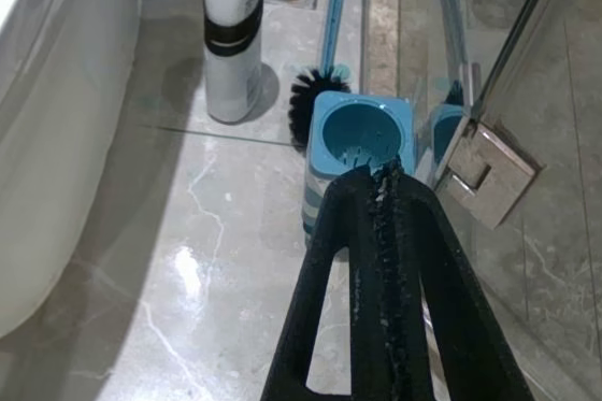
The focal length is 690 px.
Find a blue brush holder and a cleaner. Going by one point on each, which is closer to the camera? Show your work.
Blue brush holder: at (361, 123), depth ≈ 72.2 cm
Cleaner: at (232, 71), depth ≈ 79.4 cm
Depths: 72.2 < 79.4
Closer: blue brush holder
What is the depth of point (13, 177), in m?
0.60
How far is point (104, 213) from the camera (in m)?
0.79
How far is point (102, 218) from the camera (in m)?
0.79
